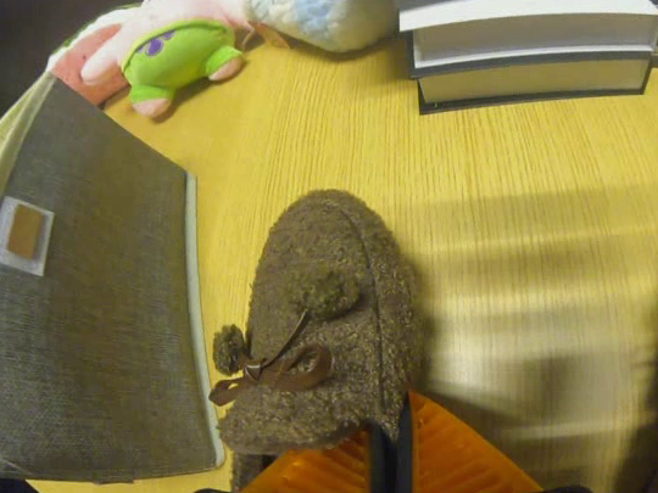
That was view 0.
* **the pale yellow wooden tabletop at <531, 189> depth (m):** 0.208
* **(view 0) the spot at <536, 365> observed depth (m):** 0.172
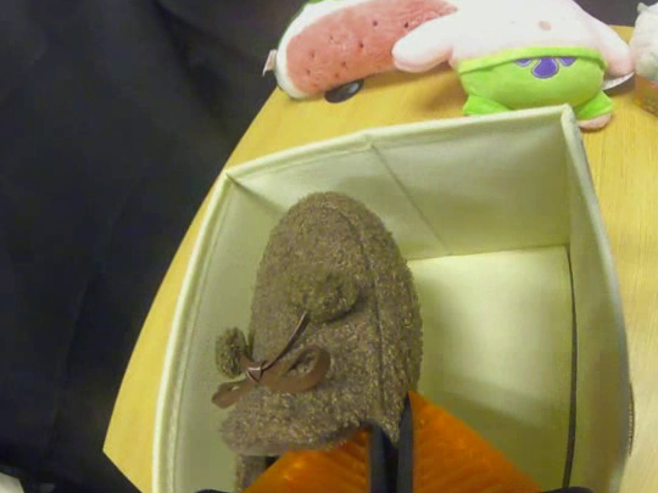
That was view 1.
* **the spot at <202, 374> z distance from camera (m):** 0.189
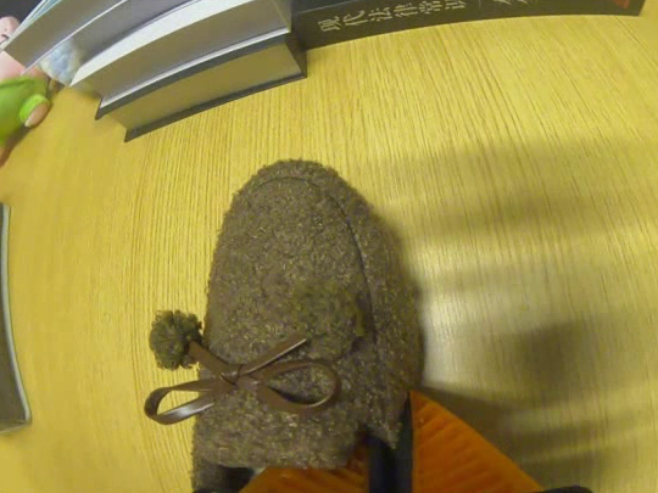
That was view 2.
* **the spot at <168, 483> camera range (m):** 0.199
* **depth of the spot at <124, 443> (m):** 0.218
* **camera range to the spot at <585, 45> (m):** 0.194
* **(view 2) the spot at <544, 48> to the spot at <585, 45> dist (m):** 0.032
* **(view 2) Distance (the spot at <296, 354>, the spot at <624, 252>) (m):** 0.158
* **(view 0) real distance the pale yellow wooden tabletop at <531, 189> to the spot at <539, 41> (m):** 0.109
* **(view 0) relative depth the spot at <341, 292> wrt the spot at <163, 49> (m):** -0.198
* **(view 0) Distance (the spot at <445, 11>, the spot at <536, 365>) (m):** 0.237
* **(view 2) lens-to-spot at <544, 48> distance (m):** 0.203
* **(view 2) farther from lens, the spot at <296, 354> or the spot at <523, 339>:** spot at <523, 339>
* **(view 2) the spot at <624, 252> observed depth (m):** 0.153
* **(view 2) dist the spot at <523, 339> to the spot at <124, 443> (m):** 0.263
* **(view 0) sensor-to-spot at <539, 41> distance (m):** 0.189
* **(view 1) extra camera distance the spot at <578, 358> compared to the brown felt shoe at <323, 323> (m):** 0.076
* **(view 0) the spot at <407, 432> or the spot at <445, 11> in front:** spot at <407, 432>
